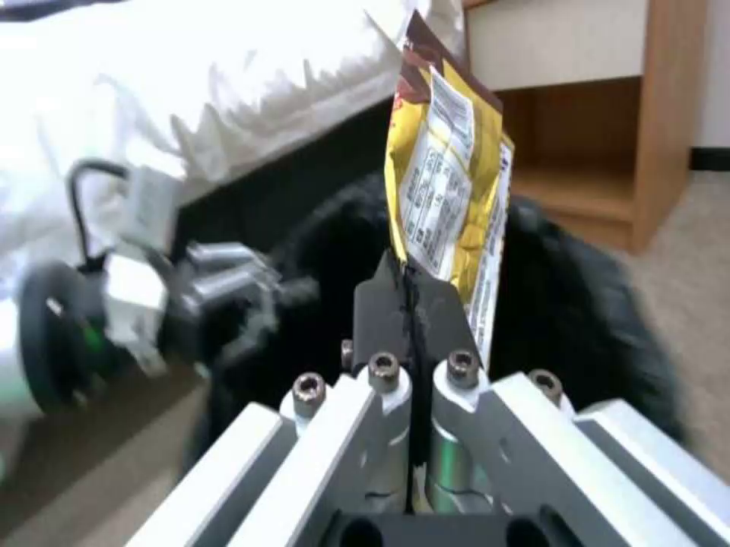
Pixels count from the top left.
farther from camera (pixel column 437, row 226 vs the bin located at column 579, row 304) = bin located at column 579, row 304
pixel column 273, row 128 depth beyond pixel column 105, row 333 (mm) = 468
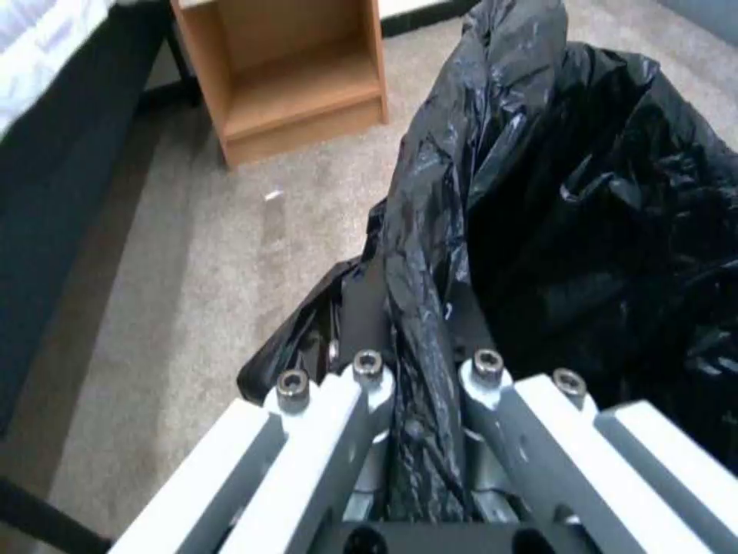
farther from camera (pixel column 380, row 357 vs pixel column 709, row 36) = pixel column 709, row 36
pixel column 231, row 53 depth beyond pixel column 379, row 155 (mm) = 207
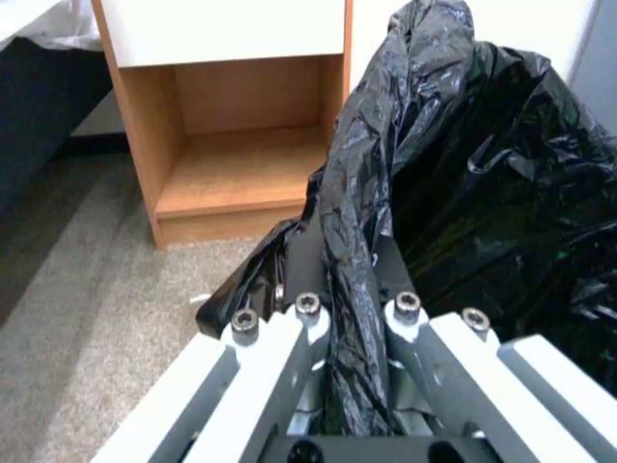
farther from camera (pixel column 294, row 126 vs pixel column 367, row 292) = pixel column 294, row 126
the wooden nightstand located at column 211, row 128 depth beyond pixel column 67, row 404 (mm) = 434
